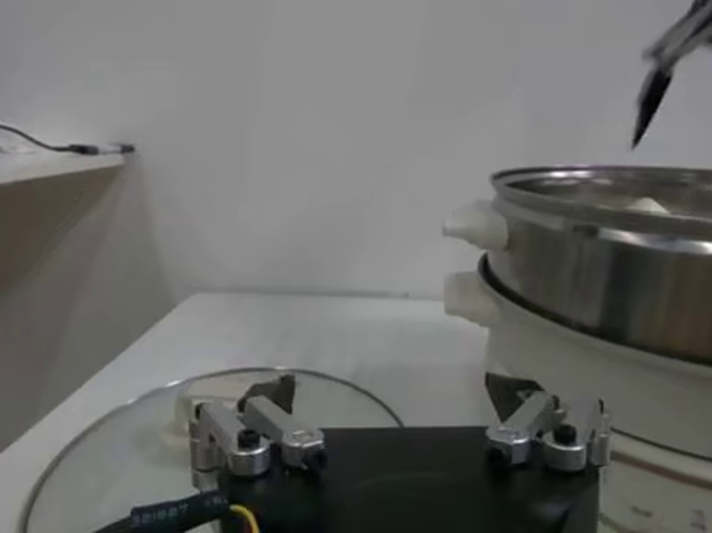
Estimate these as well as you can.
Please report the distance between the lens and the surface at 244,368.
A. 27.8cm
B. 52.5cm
B
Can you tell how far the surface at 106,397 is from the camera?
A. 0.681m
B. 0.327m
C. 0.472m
C
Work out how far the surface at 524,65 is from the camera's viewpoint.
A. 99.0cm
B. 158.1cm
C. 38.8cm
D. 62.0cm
D
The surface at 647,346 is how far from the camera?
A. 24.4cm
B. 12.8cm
A
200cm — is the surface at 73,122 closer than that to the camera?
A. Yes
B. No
A
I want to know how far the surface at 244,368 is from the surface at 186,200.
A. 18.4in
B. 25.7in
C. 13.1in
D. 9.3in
C
